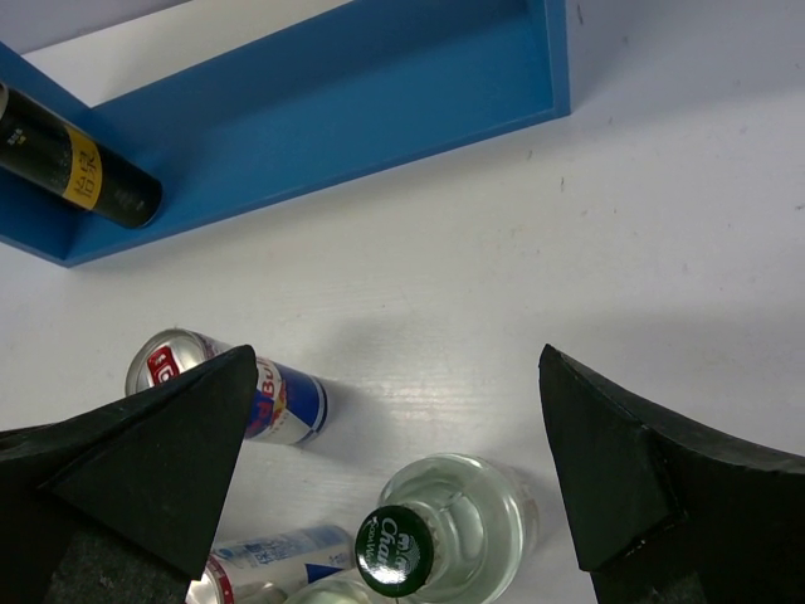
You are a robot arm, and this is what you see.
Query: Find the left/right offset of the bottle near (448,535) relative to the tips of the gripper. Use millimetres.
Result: Right by 18 millimeters.
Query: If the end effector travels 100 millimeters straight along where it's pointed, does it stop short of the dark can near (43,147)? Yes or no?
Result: Yes.
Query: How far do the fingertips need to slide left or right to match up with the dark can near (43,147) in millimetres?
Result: Left by 274 millimeters.
